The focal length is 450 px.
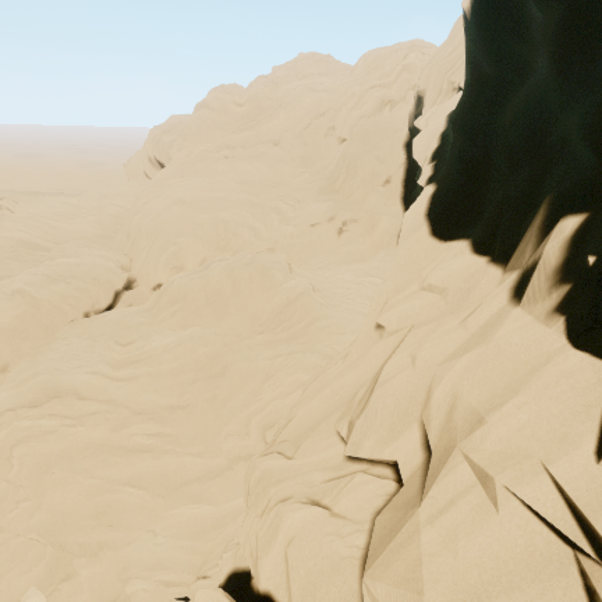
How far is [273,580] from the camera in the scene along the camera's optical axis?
6948 millimetres

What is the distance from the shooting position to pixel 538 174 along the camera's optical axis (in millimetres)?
6600

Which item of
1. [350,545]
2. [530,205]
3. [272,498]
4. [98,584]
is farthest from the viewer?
[98,584]

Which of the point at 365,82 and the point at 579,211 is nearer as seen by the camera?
the point at 579,211

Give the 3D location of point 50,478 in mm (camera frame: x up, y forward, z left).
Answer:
(-7930, 21735, 11159)

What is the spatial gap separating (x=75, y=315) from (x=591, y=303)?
29.6 metres

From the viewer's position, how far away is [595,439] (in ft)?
12.9

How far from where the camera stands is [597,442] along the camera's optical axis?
3901mm

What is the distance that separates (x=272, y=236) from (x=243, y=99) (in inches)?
560

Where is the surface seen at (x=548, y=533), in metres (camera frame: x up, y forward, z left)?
(-2.06, 3.90, -2.22)

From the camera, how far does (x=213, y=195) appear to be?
3249 cm

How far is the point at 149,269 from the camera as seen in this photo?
105ft

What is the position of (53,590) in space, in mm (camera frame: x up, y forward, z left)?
(-13358, 22656, 11354)

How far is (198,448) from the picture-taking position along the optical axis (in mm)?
22290

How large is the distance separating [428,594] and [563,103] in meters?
6.24

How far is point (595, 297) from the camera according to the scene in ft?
15.1

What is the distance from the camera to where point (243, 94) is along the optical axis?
38.1m

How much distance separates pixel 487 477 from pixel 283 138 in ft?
113

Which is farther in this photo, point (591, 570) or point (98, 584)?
point (98, 584)

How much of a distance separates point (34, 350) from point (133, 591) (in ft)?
47.2

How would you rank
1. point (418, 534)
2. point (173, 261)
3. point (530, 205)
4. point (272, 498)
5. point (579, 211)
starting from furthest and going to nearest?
1. point (173, 261)
2. point (272, 498)
3. point (530, 205)
4. point (579, 211)
5. point (418, 534)

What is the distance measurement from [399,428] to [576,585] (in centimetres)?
330
